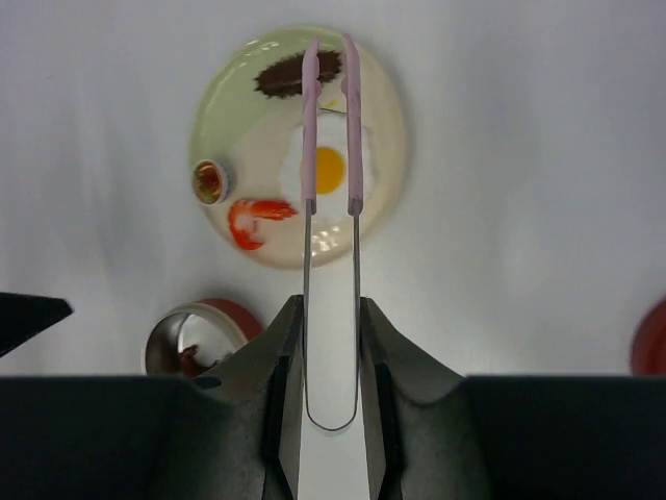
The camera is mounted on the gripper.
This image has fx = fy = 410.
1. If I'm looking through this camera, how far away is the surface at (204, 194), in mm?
372 millimetres
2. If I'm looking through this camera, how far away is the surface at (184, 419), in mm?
42 millimetres
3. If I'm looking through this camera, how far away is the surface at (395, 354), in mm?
91 millimetres
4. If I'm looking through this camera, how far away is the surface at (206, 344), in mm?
412 millimetres
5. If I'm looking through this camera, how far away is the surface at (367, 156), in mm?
334 millimetres
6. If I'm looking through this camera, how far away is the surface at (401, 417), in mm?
61 millimetres
